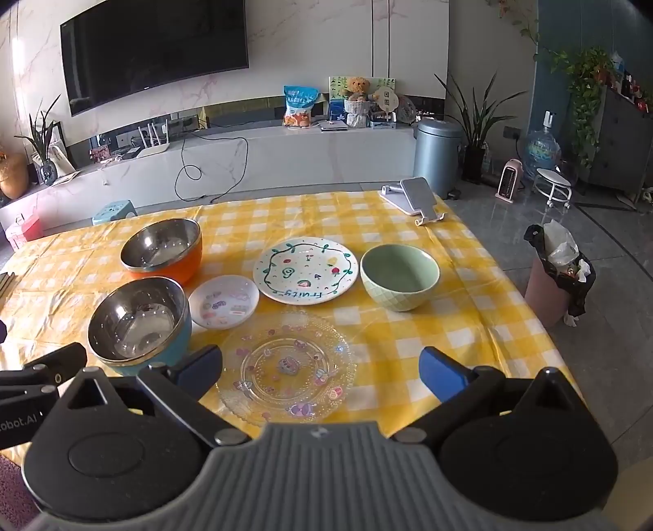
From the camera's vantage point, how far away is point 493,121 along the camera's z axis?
147.1 cm

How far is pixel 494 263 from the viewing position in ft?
1.475

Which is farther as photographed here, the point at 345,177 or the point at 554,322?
the point at 345,177

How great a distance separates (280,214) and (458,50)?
1.816 m

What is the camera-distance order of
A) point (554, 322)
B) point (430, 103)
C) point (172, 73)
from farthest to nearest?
point (430, 103)
point (172, 73)
point (554, 322)

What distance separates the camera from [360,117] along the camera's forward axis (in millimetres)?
1560

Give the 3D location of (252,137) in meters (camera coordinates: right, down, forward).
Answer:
(-0.369, -0.733, 1.487)

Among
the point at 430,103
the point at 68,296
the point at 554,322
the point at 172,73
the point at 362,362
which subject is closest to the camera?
the point at 362,362

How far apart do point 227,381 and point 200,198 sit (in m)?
1.546

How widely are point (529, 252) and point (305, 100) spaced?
143.2 cm

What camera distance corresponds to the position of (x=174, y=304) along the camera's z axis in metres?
0.323

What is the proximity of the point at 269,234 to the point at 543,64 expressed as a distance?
242.0 centimetres

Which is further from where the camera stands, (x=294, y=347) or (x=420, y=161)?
(x=420, y=161)

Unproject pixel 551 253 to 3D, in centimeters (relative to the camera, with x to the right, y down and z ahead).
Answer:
(72.1, -6.8, 75.7)

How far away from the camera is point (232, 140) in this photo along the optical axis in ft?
4.837

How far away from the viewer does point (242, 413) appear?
0.904 ft

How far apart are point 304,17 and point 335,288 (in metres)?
1.693

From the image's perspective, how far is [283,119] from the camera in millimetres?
1631

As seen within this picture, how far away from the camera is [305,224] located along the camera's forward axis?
549 millimetres

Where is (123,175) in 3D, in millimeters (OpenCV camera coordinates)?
(-1167, -590, 1461)

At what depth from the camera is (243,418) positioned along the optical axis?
0.270 m

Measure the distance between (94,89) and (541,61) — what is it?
3.023m

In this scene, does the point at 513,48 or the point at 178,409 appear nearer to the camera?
the point at 178,409
